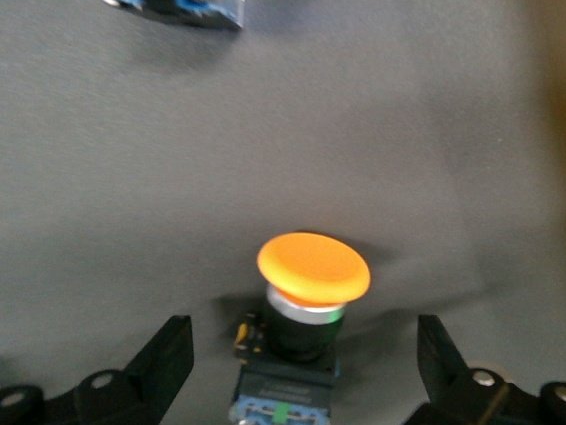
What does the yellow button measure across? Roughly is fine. 4 cm
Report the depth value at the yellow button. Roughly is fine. 13 cm
